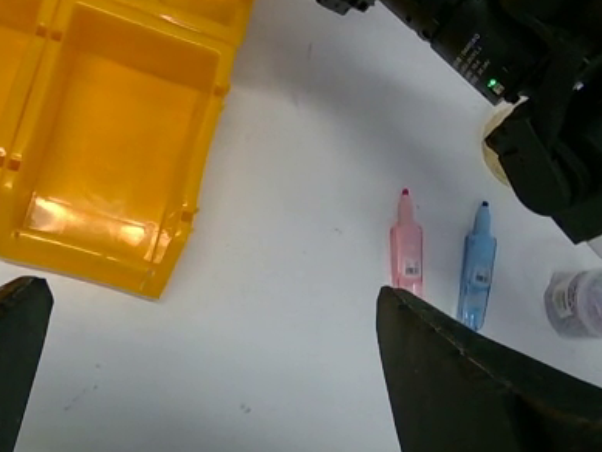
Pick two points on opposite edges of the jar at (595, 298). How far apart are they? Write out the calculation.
Physical size ~ 5.7 cm
Edge pixels: (595, 270), (595, 338)
Size in pixels = 338 - 270 = 68 px
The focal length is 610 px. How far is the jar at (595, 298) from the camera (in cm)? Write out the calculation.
Distance from the camera = focal length * physical size / size in pixels = 610 * 5.7 / 68 = 51.1 cm
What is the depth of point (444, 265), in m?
0.52
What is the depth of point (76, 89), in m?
0.46
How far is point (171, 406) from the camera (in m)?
0.46
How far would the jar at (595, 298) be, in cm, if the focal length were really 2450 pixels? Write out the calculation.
Distance from the camera = focal length * physical size / size in pixels = 2450 * 5.7 / 68 = 205.4 cm
